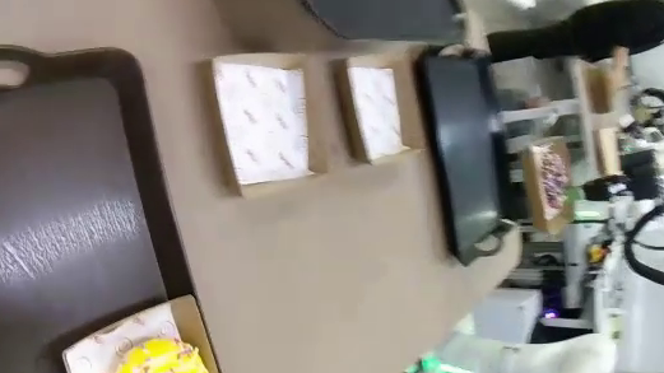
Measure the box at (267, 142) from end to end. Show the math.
Actual size ~ 15.3 cm
Edges: (256, 54), (274, 190)
Size in pixels = sqrt((274 - 256)**2 + (190 - 54)**2) = 137 px
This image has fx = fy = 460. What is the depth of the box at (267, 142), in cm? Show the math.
Distance from the camera = focal length * actual size / size in pixels = 460 * 15.3 / 137 = 51.4 cm
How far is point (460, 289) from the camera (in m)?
0.837
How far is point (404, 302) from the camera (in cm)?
69.8
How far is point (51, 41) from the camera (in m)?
0.322
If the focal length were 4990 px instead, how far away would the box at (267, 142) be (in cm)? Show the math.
Distance from the camera = focal length * actual size / size in pixels = 4990 * 15.3 / 137 = 557.3 cm
